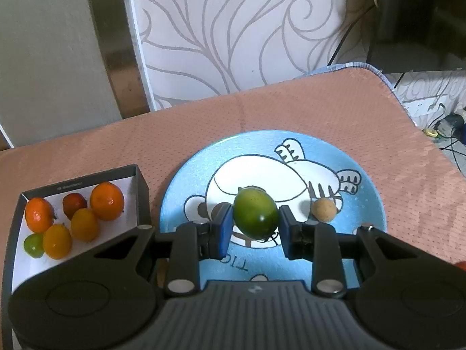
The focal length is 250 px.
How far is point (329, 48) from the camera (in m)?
0.529
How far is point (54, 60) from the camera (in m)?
0.292
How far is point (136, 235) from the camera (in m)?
0.085
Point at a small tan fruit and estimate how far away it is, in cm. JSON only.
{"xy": [323, 209], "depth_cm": 22.6}
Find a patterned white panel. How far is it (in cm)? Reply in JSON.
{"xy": [240, 14], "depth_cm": 41.8}
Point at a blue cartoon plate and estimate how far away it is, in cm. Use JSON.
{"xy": [189, 190], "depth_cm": 24.6}
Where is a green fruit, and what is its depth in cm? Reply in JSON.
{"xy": [255, 215], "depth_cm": 14.4}
